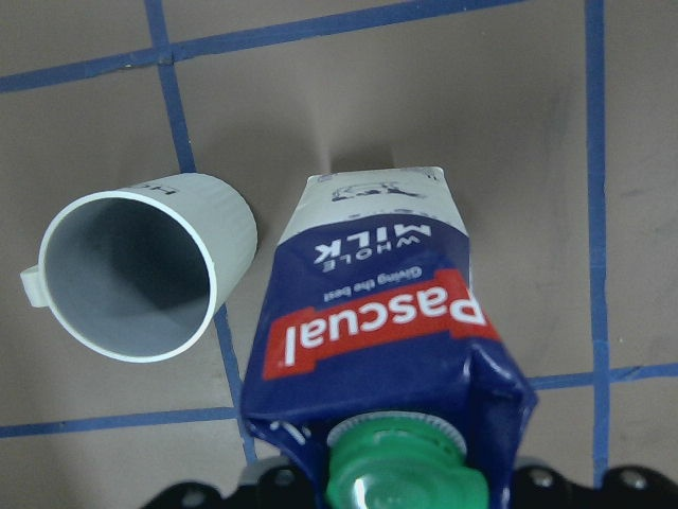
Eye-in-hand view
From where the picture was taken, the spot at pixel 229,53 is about 0.29 m away.
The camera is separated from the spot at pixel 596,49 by 0.27 m.
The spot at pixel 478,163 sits 0.29 m from the camera.
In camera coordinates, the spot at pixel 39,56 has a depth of 0.30 m.
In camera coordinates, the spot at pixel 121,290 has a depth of 0.28 m.
